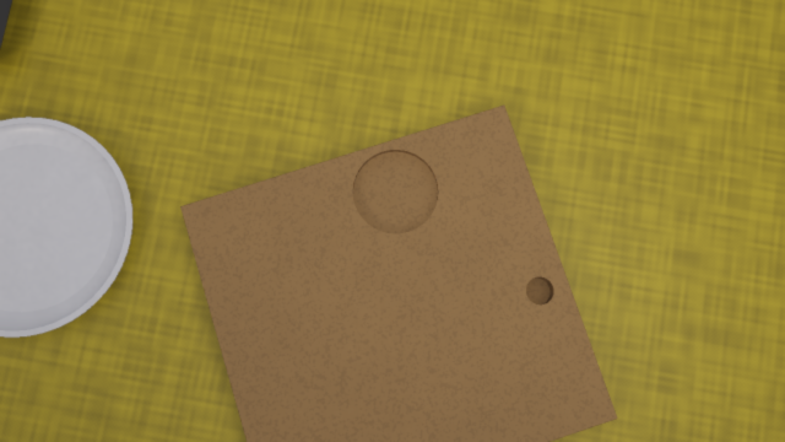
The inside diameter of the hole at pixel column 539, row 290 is 0.017 m.
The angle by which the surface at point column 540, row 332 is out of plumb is 90°.
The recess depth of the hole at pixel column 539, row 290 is 0.010 m.
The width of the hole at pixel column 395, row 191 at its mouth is 0.054 m.
